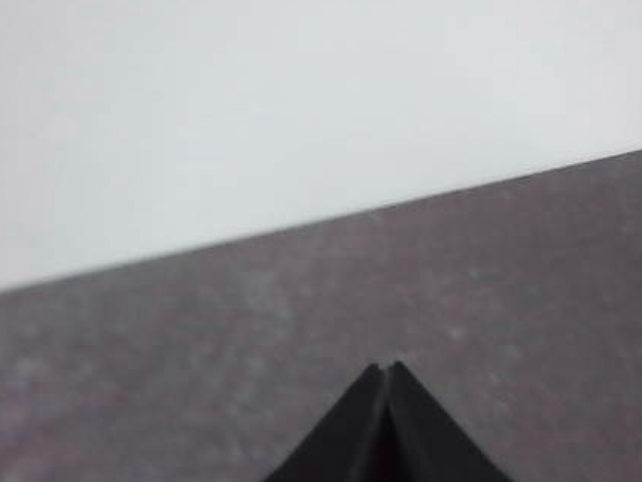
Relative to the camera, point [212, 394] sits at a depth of 20.5 inches.
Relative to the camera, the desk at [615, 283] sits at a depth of 19.1 inches.
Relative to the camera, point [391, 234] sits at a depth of 27.0 inches.
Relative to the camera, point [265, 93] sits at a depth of 28.2 inches.
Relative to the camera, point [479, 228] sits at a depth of 25.0 inches.
